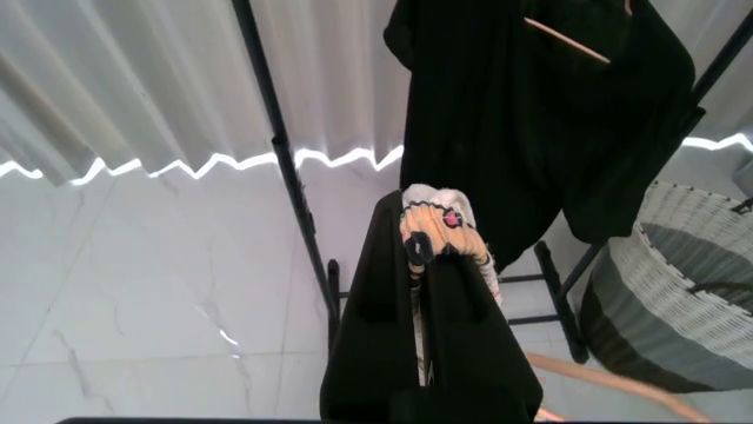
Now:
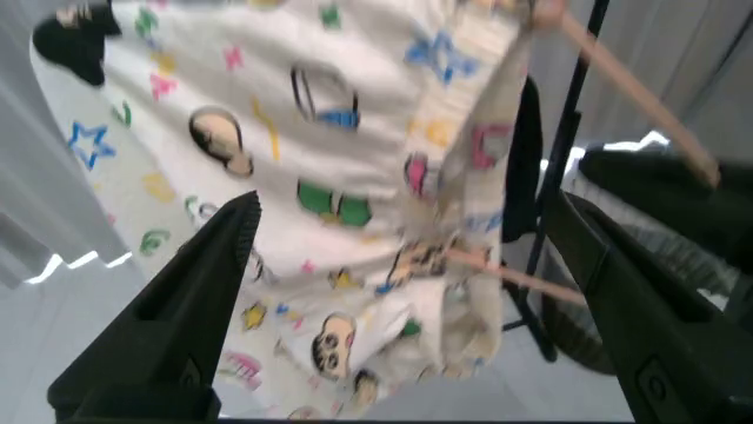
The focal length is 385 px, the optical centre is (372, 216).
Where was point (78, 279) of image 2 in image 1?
[119, 185]
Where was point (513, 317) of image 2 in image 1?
[548, 311]
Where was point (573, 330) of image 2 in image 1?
[614, 338]
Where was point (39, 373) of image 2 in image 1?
[77, 272]
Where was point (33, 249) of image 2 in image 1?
[78, 150]
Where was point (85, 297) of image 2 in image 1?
[123, 206]
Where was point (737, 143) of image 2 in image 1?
out of view
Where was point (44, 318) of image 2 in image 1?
[84, 219]
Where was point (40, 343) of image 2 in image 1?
[79, 243]
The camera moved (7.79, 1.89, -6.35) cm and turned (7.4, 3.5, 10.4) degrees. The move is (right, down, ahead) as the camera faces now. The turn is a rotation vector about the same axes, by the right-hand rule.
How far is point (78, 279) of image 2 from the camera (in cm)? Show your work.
Match in image 1: (119, 185)
Lens distortion: small
With the camera's turn undone = (119, 185) rotated by (-7.4, -3.5, -10.4) degrees = (85, 285)
Shift in x = 85 - 78 = 7 px, too small to triangulate
Depth by eye ≈ 152.1 cm
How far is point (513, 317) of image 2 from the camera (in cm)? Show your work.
Match in image 1: (548, 311)
Lens distortion: small
With the camera's turn undone = (548, 311) rotated by (-7.4, -3.5, -10.4) degrees = (545, 330)
Shift in x = 545 - 513 = 32 px
Pixels from centre = 545 - 372 = 173 px
Depth = (focal length · move right - pixels from centre · move ahead) / shift = (385 · 7.79 - 173 · (-6.35)) / 32 = (2999.15 - (-1098.55)) / 32 = 4097.7 / 32 = 128.1 cm
